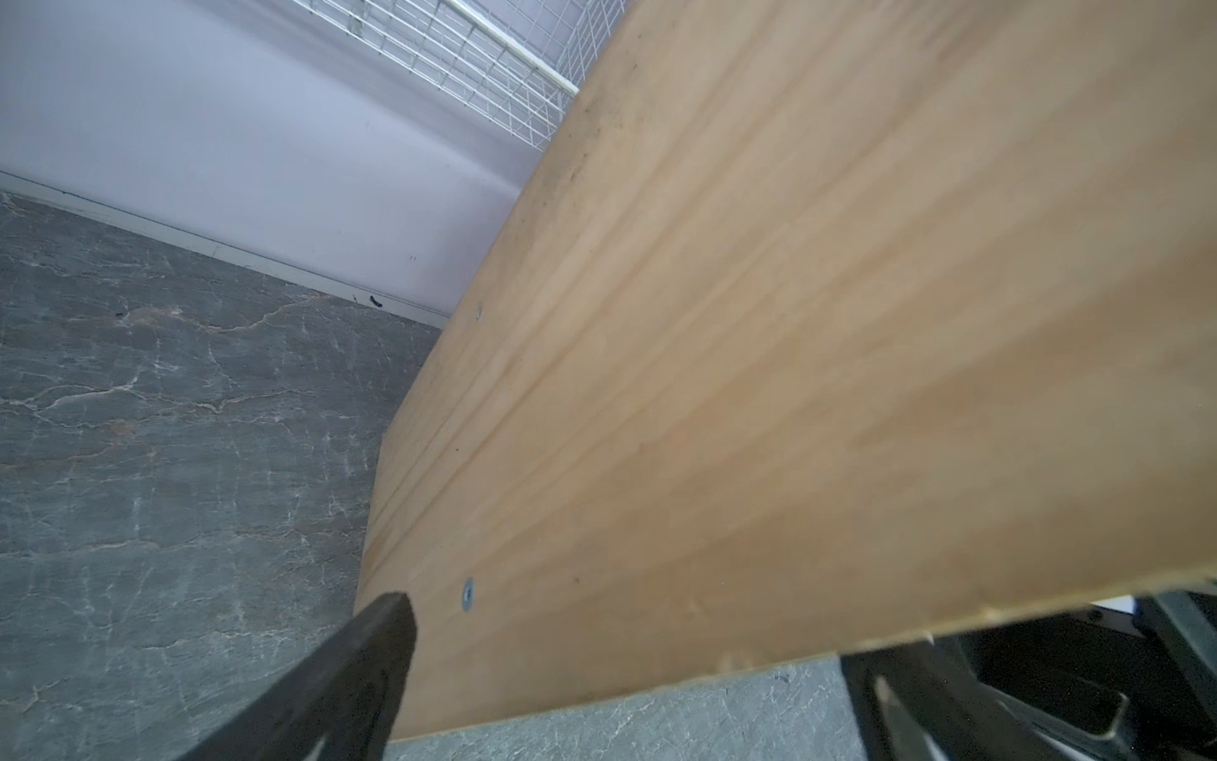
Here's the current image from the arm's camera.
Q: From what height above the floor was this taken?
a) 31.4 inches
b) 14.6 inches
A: b)
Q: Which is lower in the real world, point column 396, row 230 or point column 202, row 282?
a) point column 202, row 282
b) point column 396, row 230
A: a)
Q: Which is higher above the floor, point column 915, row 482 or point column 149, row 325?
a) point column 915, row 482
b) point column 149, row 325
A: a)
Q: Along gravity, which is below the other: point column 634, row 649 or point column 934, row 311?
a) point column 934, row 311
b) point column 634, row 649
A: b)
